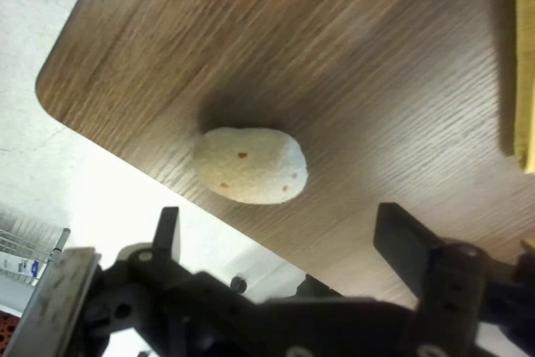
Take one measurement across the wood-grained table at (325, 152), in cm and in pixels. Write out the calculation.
True span ~ 21.9 cm
Opposite edges: (111, 152), (511, 152)
Span in the image = 511 - 111 = 400 px
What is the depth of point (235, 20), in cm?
16.1
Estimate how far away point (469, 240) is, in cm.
23.6
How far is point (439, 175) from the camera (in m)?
0.21
